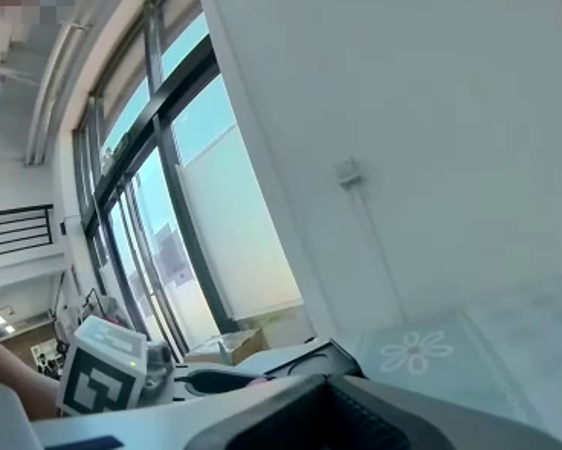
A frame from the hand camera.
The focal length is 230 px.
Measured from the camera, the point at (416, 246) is twenty-seven inches away.
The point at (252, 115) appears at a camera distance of forty inches.
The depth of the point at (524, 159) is nineteen inches.
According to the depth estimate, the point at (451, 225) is twenty-four inches from the camera.
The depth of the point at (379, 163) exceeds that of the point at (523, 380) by twenty-four inches.
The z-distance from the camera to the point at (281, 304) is fifty-six inches.
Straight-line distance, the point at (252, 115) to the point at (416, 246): thirty-four inches.
